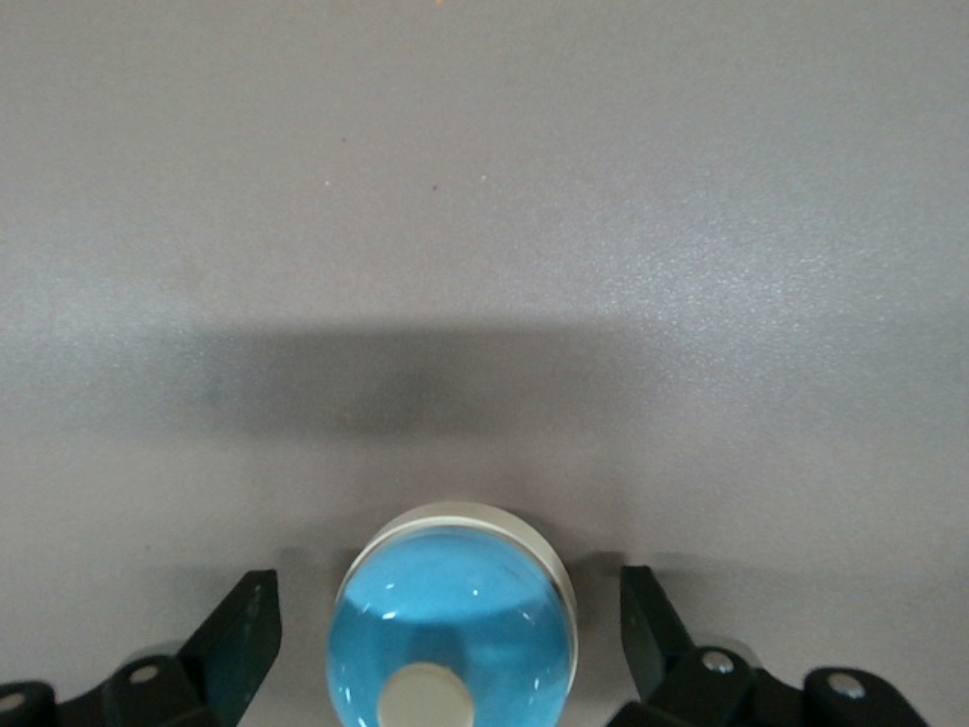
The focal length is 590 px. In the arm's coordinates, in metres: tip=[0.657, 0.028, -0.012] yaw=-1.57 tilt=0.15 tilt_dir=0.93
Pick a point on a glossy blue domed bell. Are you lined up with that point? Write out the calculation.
Glossy blue domed bell: pixel (453, 624)
Spot straight below the gripper: (449, 579)
Offset right in the image ≈ 0.008 m
Offset up in the image ≈ 0.007 m, ignoring height (the point only appears below the landing spot because of the viewpoint)
Image right, in the arm's axes = (cos(yaw), sin(yaw)) = (cos(-1.57), sin(-1.57)) = (0.001, -1.000)
Image up, in the arm's axes = (-sin(yaw), cos(yaw)) = (1.000, 0.001)
Move = offset right · image right + offset up · image up = 0.008 · (0.001, -1.000) + 0.007 · (1.000, 0.001) = (0.007, -0.008) m
New position = tip + move = (0.657, 0.028) + (0.007, -0.008) = (0.664, 0.020) m
Distance to move = √(0.007² + (-0.008)²) = 0.011 m
Lined up (within 0.02 m)? 0.011 < 0.02, so yes
